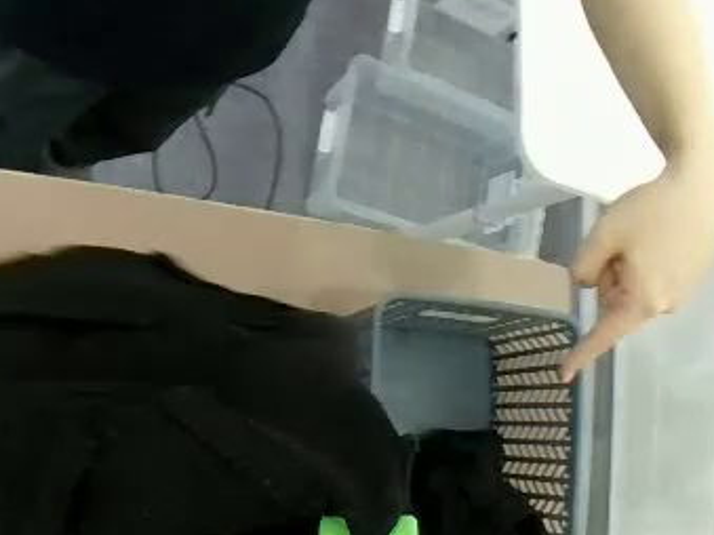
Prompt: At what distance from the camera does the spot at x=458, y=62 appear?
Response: I'd say 78.4 in.

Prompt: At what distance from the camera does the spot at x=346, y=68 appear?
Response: I'd say 71.7 in.

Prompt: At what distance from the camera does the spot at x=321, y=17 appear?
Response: I'd say 71.4 in.

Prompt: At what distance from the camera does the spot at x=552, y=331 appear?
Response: I'd say 27.5 in.

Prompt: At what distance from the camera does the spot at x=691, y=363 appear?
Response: I'd say 70.9 in.

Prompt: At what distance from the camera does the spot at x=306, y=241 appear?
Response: I'd say 27.5 in.

